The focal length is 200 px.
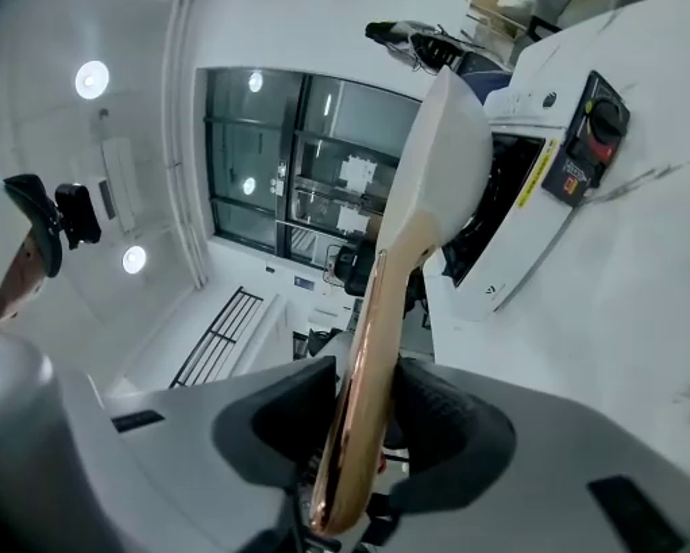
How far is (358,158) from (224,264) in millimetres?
3850

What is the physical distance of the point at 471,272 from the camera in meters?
0.233

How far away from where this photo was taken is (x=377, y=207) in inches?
126.97

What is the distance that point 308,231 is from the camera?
3910 mm

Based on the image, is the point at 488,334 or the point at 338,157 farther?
the point at 338,157

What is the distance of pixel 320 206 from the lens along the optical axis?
11.309 feet

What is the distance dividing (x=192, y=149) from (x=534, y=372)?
4.637 metres

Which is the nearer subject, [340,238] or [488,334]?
[488,334]

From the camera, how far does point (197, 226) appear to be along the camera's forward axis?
3913mm

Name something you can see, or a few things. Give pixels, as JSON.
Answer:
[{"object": "pan bowl", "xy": [451, 165]}, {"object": "handle", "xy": [376, 327]}, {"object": "stove", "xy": [551, 173]}]

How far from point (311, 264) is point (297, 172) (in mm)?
1944

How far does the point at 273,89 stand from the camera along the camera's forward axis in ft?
7.616

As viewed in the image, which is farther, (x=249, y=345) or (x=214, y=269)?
(x=214, y=269)

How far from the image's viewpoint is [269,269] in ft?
14.209

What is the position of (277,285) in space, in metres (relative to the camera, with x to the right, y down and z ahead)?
(-1.540, 0.225, 4.594)

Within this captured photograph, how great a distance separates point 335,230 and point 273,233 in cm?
142.3

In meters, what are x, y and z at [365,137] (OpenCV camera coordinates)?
(0.261, -2.025, 2.561)

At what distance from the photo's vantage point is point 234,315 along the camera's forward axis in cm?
438.4
